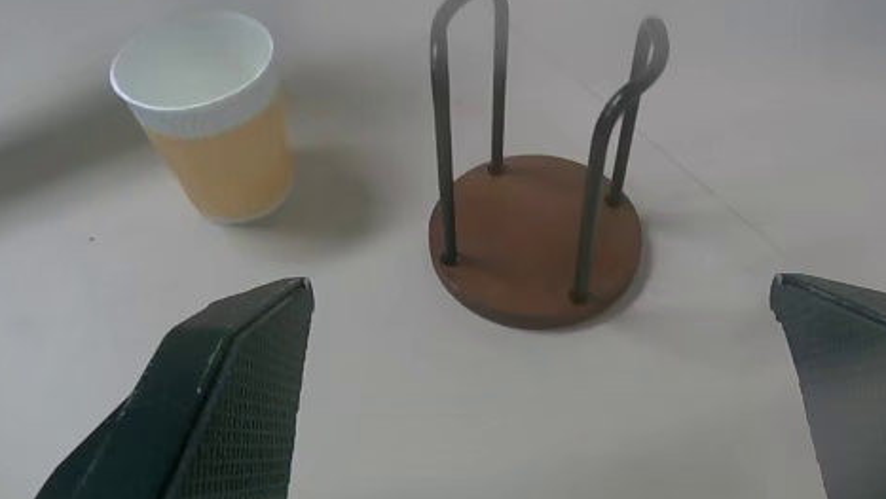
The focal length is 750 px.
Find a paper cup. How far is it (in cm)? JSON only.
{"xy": [226, 156], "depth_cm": 34.1}
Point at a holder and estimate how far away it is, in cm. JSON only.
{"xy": [530, 251], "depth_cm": 35.4}
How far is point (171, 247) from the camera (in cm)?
36.5
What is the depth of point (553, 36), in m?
0.460
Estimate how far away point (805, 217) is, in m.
0.372
